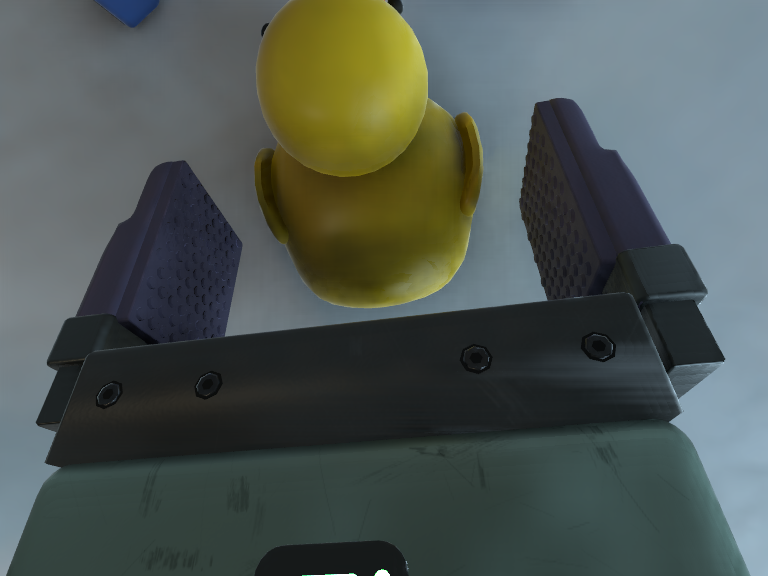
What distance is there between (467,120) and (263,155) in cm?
6.4

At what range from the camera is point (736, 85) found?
14.7 cm

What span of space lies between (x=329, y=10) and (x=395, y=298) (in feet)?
0.245

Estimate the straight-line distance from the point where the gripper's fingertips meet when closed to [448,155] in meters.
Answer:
0.026

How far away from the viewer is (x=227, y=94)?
16.7 cm

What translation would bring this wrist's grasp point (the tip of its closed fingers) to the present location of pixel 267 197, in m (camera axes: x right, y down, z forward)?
(-0.031, 0.003, 0.006)

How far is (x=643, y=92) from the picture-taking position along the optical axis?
15.1 cm

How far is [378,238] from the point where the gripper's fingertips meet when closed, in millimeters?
17

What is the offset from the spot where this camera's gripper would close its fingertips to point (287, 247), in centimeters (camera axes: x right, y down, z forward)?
(-2.6, 1.8, 1.2)

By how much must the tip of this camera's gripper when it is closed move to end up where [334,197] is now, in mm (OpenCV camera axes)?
(-9, 5, -3)

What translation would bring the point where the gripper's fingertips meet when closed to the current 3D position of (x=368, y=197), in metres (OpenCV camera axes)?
(0.001, 0.005, -0.004)

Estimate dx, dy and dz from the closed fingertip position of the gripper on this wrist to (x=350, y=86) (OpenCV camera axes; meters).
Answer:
(-0.001, -0.011, -0.038)

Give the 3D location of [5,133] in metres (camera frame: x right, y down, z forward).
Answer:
(-0.161, -0.066, 0.178)

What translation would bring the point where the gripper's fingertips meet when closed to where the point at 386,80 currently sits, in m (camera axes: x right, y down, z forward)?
(0.006, -0.013, -0.037)

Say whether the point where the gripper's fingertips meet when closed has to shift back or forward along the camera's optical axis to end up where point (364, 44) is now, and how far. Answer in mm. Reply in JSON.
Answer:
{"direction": "back", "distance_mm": 39}

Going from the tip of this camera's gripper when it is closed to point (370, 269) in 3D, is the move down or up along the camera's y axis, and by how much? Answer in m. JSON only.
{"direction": "down", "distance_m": 0.026}

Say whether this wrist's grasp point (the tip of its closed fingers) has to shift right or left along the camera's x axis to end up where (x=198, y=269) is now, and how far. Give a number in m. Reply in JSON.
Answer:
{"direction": "left", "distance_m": 0.046}

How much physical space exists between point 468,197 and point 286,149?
55mm

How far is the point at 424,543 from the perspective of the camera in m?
0.051

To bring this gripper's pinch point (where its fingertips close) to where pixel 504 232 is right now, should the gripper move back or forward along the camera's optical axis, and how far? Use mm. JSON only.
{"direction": "forward", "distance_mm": 31}
